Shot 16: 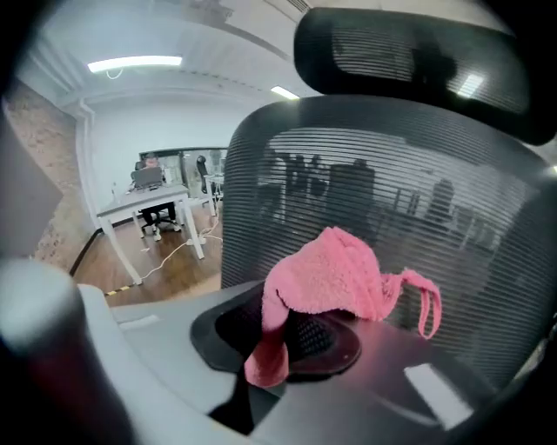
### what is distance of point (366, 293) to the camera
7.2 cm.

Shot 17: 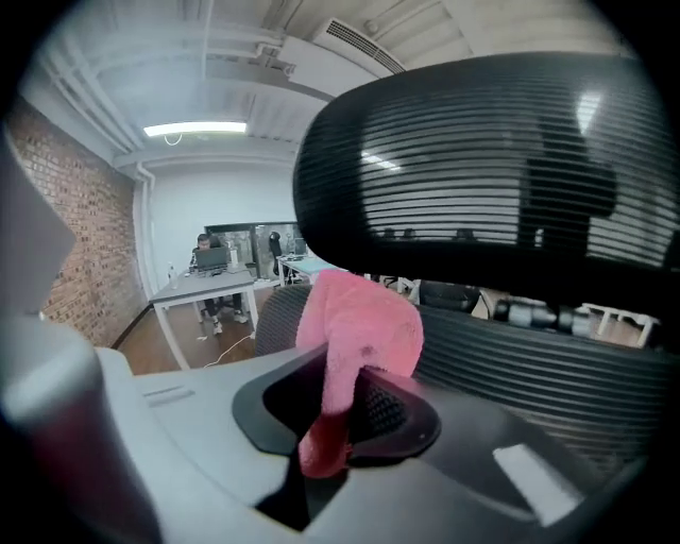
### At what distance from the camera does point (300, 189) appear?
9.8 cm.

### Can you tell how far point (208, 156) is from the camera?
180.8 cm.

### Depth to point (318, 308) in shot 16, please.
6.7 cm.

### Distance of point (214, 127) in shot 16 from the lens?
253.9 cm.

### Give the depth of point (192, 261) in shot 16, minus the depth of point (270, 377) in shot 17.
117.5 cm.

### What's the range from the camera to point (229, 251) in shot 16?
14.7 cm.

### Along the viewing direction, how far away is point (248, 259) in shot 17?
298.2 cm.

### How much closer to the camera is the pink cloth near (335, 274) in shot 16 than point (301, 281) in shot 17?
281.4 cm.

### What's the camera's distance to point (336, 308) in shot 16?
6.6 cm.

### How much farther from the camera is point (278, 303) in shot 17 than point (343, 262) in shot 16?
8.2 cm.

